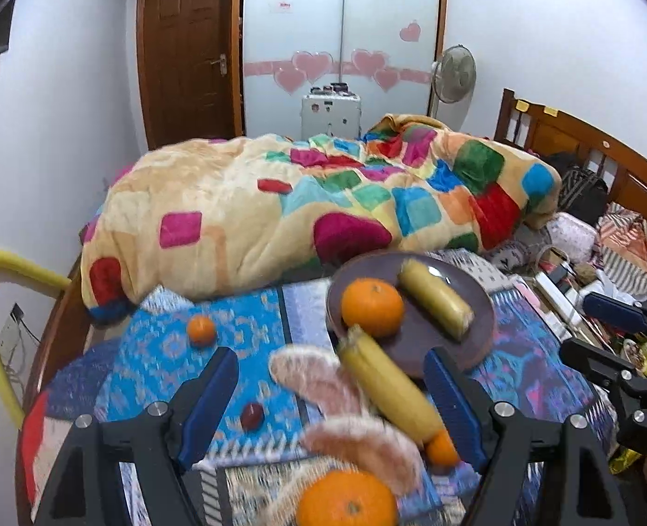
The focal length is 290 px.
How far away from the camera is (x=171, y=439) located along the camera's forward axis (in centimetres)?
5.7

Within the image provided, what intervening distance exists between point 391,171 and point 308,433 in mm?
694

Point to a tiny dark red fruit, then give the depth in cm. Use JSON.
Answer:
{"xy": [251, 415], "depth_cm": 20.8}

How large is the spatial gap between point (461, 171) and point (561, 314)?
48.0 centimetres

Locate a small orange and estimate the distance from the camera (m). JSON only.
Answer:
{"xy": [200, 330], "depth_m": 0.274}

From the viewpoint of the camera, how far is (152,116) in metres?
2.007

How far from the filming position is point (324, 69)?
5.501 ft

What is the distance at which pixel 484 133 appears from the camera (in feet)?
5.034

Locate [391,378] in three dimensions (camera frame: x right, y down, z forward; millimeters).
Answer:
(53, 89, 204)

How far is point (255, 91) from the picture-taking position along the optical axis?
5.517ft

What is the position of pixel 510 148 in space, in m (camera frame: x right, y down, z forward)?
(0.506, -0.320, 0.612)

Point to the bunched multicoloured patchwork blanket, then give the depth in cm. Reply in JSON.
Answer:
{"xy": [311, 204], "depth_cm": 52.0}

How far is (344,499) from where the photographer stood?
0.413 feet

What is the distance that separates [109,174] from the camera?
63.74 inches

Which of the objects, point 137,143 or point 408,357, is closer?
point 408,357

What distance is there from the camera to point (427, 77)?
70.80 inches

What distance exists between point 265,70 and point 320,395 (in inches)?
79.78

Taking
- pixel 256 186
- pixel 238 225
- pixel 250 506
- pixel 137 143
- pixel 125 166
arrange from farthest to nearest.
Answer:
1. pixel 137 143
2. pixel 125 166
3. pixel 256 186
4. pixel 238 225
5. pixel 250 506

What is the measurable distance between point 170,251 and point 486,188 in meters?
0.759

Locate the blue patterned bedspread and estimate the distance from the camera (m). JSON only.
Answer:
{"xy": [158, 352], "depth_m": 0.270}
